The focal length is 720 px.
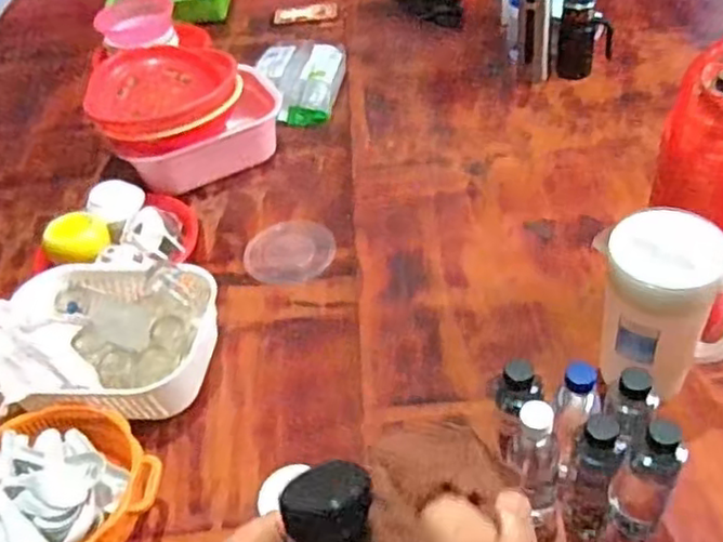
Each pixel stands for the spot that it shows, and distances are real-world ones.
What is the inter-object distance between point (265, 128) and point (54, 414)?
62.1 centimetres

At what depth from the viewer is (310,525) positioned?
24.6cm

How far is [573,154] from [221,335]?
67.2 centimetres

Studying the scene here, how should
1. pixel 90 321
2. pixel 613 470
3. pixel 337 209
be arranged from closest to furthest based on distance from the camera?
pixel 613 470 → pixel 90 321 → pixel 337 209

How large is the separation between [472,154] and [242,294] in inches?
18.84

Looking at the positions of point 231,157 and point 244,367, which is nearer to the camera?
point 244,367

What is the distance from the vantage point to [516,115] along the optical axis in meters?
1.354

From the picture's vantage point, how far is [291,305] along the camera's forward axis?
43.66 inches

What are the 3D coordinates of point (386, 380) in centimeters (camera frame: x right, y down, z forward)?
(3.5, 14.5, 96.6)

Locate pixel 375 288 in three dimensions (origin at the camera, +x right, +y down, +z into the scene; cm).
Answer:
(2.2, 2.5, 107.8)

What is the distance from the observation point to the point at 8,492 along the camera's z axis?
0.861m

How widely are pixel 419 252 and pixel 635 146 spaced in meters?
0.447

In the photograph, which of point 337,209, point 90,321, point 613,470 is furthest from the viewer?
point 337,209

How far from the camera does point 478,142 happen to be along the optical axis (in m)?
1.311

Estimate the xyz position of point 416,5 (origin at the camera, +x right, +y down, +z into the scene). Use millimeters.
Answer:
(132, -630, 1707)

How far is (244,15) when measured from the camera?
1.872m

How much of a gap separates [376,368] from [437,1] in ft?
3.381

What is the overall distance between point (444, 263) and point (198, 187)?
0.490 metres

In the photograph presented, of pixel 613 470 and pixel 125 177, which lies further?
pixel 125 177

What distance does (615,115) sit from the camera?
1301 mm

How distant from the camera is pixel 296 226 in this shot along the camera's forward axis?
4.074 feet

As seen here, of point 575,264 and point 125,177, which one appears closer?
point 575,264

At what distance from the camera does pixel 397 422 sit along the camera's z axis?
916mm
